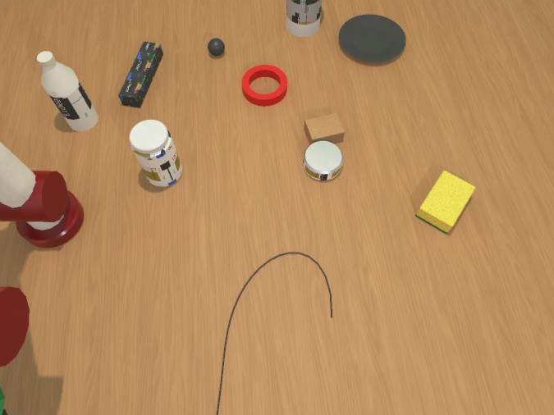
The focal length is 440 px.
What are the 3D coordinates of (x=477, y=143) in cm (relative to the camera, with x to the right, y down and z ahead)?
(44.7, -14.2, 99.2)

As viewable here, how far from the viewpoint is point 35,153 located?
3.218 feet

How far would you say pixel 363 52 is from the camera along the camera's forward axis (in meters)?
1.11

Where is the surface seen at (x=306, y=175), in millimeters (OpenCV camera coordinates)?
(64, -68, 955)

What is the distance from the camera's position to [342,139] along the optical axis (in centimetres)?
98.6

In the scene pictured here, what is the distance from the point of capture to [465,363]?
78.3 cm

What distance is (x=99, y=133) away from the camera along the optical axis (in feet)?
3.30

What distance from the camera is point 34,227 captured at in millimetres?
855

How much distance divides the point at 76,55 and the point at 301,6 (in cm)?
58.3

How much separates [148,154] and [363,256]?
0.46 m

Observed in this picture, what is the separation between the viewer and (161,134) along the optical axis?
0.83 m

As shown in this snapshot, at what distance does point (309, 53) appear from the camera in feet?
3.66

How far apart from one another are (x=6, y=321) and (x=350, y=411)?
542 mm

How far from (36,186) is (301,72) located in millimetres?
652
